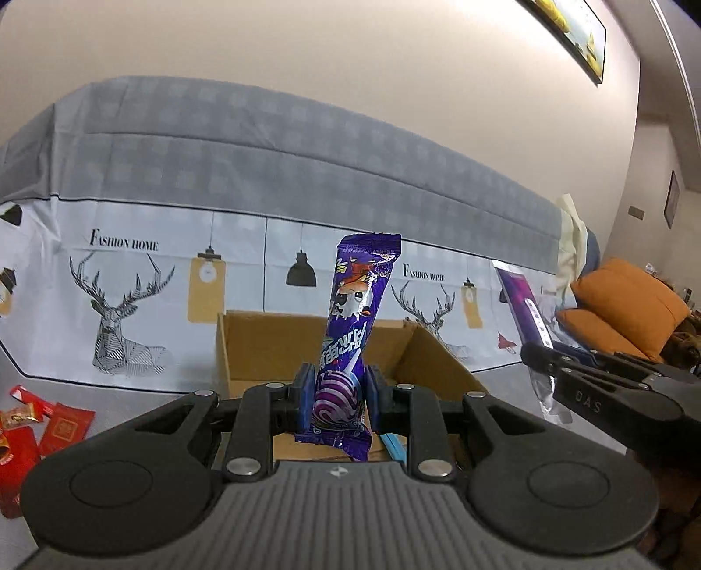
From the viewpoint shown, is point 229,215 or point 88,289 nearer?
point 88,289

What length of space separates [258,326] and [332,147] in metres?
0.42

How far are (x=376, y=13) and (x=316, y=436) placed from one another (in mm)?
966

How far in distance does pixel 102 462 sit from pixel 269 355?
0.36m

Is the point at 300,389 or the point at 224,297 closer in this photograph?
the point at 300,389

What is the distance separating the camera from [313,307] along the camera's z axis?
0.59 meters

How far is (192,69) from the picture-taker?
0.56 meters

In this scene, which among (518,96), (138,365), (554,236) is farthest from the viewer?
(554,236)

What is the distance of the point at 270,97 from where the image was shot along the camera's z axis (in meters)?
0.54

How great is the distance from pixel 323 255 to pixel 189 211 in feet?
0.87

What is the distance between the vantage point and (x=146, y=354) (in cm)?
40.8

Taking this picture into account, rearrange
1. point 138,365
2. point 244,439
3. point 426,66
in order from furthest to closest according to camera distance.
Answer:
point 426,66
point 138,365
point 244,439

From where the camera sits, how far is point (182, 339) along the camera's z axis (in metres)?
0.45

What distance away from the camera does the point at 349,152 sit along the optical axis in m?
0.63

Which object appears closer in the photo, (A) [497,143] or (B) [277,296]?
(B) [277,296]

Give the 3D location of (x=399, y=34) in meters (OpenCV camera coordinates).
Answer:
(0.160, -0.715, 0.681)

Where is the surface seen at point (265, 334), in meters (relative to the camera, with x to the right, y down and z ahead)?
(-0.092, 0.050, 0.387)

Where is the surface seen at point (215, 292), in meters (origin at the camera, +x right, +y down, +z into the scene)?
(-0.208, -0.001, 0.513)

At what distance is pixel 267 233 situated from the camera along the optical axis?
1.892 feet

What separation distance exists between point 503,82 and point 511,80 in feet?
0.18

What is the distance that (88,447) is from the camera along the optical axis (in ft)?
0.17

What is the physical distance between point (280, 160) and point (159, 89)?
28.6 cm

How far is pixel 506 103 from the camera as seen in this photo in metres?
0.88
